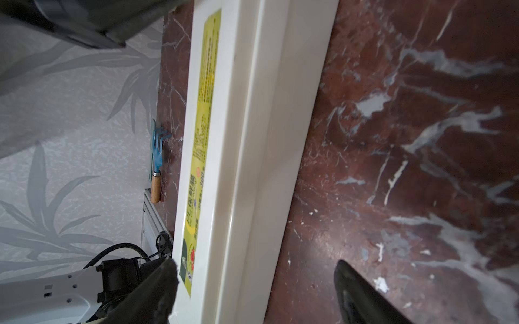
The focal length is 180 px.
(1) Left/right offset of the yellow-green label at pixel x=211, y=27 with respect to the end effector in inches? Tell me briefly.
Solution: Something like 1.4 in to the left.
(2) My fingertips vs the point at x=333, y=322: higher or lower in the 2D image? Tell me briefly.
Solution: In the 2D image, the fingertips appear higher than the point at x=333, y=322.
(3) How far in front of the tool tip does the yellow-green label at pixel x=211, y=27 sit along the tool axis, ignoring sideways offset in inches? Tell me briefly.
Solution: 3.8 in in the pointing direction.
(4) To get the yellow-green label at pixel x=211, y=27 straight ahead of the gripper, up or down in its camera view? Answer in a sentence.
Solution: It has to go up to point at the yellow-green label at pixel x=211, y=27.
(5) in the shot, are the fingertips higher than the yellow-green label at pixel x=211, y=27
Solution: No.
